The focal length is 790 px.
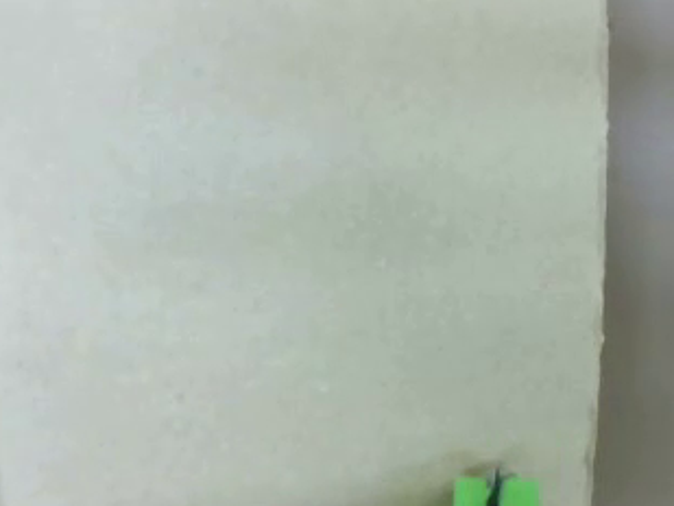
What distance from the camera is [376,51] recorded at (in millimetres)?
131

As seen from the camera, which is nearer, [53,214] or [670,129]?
[53,214]

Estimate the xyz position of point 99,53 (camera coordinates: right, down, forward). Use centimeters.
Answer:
(-4.0, -3.3, 12.4)

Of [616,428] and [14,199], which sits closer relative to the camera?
[14,199]

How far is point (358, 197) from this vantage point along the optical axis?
134 mm

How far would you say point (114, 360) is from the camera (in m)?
0.132

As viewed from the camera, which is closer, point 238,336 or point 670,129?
point 238,336

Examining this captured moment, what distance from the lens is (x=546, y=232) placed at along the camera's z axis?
140mm

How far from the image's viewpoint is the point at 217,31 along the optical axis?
0.127 meters

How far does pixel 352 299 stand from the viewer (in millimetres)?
137

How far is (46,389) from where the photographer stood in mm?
131

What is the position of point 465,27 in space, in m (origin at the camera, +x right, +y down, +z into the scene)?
(0.022, -0.040, 0.132)

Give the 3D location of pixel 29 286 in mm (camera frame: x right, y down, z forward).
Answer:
(-53, 5, 128)

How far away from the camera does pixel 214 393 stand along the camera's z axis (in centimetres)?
13.6

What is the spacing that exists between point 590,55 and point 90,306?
10.0 cm

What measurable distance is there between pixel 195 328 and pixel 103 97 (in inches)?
1.66

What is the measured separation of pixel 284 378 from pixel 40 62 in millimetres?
69

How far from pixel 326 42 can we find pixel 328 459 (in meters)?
0.074

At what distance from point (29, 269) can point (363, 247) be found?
0.058 m

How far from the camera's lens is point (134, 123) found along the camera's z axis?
127 millimetres

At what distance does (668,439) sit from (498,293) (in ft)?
0.297
